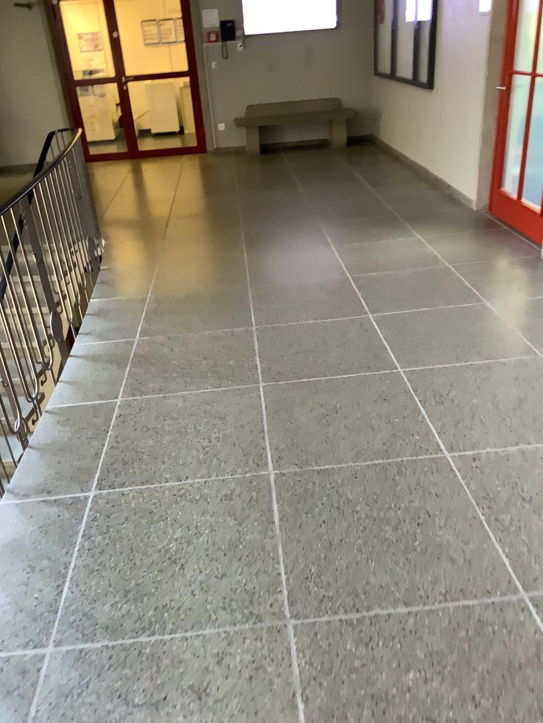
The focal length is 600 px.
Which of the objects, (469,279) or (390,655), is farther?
(469,279)

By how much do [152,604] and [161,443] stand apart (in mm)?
843

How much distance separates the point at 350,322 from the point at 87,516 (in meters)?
1.89

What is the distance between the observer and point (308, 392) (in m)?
2.82

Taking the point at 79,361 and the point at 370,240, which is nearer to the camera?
the point at 79,361

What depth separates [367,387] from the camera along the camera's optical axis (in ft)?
9.30

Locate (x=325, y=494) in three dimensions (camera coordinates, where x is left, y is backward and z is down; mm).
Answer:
(-201, -2197, 515)

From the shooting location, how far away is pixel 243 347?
3.30 meters

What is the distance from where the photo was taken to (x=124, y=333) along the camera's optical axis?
3.60 m

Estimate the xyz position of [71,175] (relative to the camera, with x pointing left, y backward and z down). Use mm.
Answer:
(1287, -3873, -1153)

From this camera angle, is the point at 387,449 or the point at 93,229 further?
the point at 93,229

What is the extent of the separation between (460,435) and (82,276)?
2484mm

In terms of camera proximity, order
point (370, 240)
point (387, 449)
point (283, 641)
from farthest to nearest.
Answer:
1. point (370, 240)
2. point (387, 449)
3. point (283, 641)

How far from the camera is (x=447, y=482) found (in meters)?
2.20

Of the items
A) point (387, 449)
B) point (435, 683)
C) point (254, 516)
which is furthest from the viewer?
point (387, 449)

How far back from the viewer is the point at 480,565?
72.9 inches

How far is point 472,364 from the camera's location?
294cm

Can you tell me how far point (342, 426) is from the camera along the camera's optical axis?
101 inches

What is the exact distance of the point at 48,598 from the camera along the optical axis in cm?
186

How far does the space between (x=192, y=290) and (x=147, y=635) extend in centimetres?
270

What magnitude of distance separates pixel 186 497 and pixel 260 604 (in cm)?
57

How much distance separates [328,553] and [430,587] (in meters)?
0.33

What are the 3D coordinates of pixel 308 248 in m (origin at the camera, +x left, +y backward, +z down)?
(-0.30, -4.69, -0.82)
